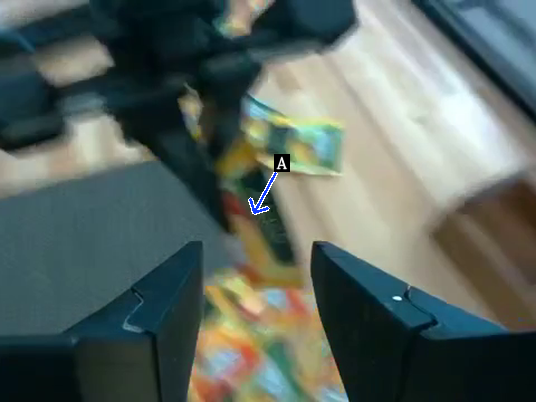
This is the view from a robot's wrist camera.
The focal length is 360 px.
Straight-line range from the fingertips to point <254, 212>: 6.3 cm.
